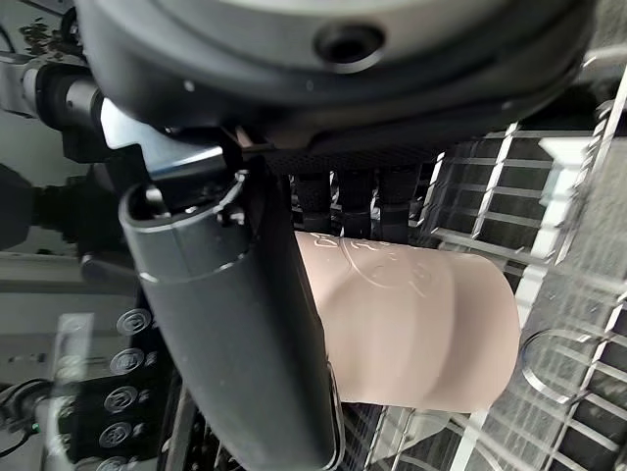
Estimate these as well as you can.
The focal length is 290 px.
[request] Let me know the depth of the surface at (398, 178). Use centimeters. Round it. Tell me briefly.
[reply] The distance between the lens and the surface at (398, 178) is 12 centimeters.
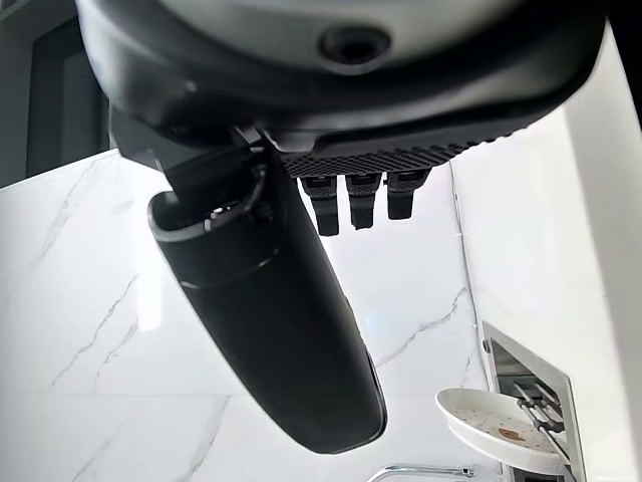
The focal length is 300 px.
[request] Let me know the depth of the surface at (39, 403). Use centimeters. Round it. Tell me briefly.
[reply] The distance between the lens and the surface at (39, 403) is 99 centimeters.
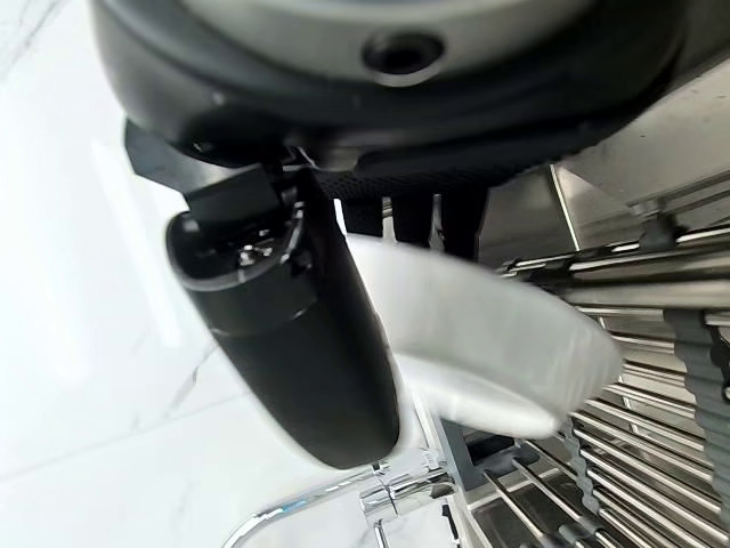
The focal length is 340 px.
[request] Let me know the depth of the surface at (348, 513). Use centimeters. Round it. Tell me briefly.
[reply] The distance between the lens and the surface at (348, 513) is 47 centimeters.
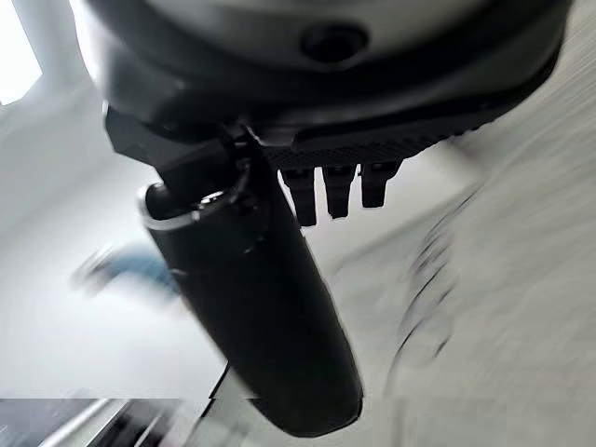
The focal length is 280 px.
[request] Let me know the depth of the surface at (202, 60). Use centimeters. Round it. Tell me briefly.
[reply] The distance between the lens and the surface at (202, 60) is 4 centimeters.
